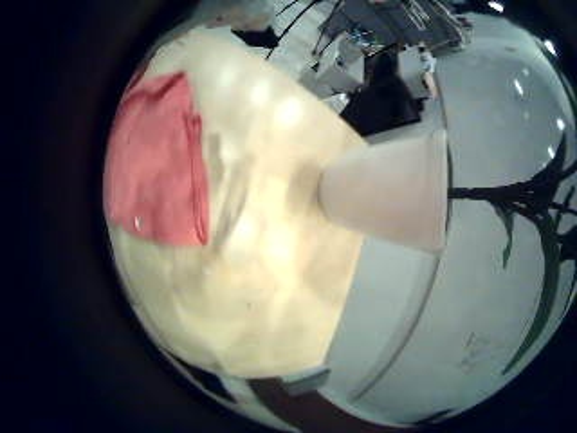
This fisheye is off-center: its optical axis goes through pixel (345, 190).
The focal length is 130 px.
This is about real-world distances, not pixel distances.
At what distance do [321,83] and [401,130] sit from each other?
0.730m

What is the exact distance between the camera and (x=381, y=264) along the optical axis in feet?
2.352

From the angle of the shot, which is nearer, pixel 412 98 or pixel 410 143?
pixel 410 143

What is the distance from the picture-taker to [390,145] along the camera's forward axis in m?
0.179

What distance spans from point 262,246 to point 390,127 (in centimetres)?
117.0

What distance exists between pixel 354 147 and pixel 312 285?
1.108 feet

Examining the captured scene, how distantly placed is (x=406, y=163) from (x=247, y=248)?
0.252m

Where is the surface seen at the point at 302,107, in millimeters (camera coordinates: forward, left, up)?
(226, 85, 160)

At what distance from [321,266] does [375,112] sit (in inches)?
41.83

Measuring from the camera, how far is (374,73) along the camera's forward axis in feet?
2.648

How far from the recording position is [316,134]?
0.828ft

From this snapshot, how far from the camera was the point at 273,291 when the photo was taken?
191 mm

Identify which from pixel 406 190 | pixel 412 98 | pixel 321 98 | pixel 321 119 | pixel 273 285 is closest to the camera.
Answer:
pixel 406 190

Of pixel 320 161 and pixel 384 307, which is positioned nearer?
pixel 320 161

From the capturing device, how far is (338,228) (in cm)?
29.8

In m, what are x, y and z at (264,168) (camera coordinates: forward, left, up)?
(0.189, 0.128, 0.034)

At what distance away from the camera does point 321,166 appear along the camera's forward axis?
26.5 cm

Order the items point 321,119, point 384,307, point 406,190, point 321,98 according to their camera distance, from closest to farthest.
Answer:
point 406,190
point 321,119
point 384,307
point 321,98

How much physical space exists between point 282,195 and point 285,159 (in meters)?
0.061

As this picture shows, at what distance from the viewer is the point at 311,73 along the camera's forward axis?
2.640 feet

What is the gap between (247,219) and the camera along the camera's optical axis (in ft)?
0.567

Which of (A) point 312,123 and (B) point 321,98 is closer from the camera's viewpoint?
(A) point 312,123

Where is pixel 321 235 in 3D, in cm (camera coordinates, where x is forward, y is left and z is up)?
(26.8, 5.1, -9.2)
